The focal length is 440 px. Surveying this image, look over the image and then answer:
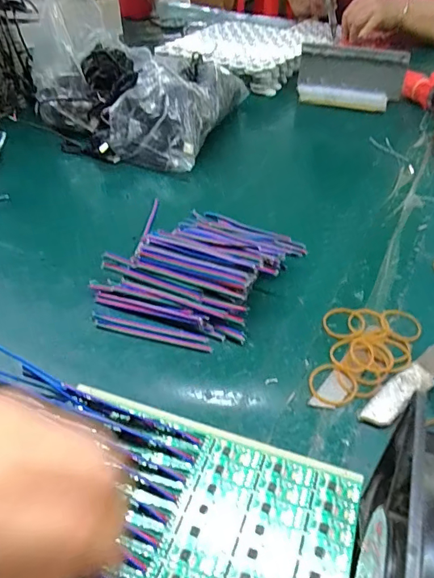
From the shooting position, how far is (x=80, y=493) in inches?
6.18

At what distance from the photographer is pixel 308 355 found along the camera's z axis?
0.331 meters

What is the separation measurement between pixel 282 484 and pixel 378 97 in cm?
65.3

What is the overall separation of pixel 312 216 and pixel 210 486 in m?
0.309

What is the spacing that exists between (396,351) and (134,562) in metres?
0.225

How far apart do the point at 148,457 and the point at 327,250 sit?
10.19 inches

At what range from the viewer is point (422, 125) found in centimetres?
63.1

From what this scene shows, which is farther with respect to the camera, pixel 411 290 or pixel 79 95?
pixel 79 95

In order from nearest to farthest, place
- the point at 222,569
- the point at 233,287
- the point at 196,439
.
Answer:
the point at 222,569 → the point at 196,439 → the point at 233,287

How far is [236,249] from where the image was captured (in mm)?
384

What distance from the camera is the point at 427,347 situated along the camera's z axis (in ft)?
1.088

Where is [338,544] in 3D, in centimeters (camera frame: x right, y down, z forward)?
(6.4, 13.5, 22.8)

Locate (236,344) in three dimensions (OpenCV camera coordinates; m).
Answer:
(0.015, 0.043, 0.342)

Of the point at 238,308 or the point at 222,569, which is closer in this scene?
the point at 222,569

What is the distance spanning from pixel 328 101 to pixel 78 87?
1.260ft

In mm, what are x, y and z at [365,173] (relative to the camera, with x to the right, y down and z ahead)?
(183, -142, 530)

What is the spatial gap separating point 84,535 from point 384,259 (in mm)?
349

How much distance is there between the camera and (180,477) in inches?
10.31

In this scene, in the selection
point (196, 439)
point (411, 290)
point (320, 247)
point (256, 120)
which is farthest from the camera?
point (256, 120)

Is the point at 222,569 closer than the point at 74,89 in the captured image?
Yes

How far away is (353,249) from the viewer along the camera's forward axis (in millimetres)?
426

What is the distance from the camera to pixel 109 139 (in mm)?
542

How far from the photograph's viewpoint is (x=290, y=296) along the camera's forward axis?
0.381m
